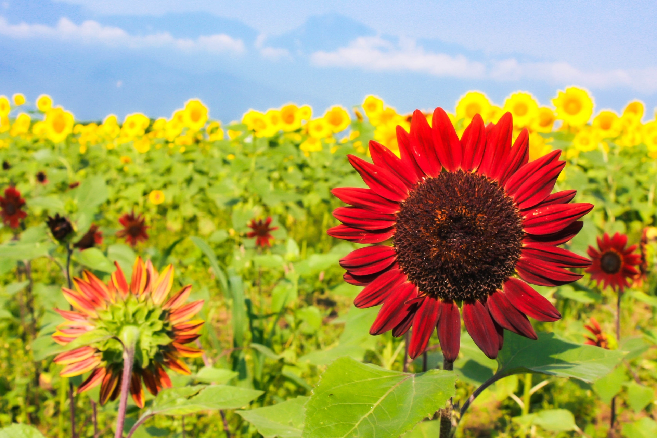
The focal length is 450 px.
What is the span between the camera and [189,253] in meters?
4.04

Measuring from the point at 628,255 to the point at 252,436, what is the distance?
1773 millimetres

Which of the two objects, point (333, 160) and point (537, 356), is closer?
point (537, 356)

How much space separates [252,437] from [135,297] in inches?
31.7

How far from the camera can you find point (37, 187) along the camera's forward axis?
398 cm

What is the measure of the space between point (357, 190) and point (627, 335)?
286 centimetres

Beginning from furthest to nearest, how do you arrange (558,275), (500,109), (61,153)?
(61,153), (500,109), (558,275)

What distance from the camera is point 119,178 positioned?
19.4ft

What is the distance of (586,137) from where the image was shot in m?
4.22

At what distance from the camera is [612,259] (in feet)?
6.55

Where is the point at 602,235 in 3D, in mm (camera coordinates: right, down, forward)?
(1994, 121, 3279)

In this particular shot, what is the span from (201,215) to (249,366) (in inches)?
108

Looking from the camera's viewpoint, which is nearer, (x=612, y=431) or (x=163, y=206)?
(x=612, y=431)

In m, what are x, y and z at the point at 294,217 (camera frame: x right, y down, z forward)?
(-0.31, -0.02, 4.03)

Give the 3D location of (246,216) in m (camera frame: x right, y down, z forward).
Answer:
(-0.55, -0.02, 3.04)

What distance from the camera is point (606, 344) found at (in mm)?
1703

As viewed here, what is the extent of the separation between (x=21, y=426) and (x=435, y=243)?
0.96 metres

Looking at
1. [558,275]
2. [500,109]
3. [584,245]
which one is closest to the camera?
[558,275]

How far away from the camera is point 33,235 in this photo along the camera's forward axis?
1.63 metres

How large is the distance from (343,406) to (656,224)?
192 inches

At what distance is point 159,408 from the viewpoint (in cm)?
98

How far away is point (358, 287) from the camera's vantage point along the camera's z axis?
5.99ft

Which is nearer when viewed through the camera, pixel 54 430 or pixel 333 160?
pixel 54 430
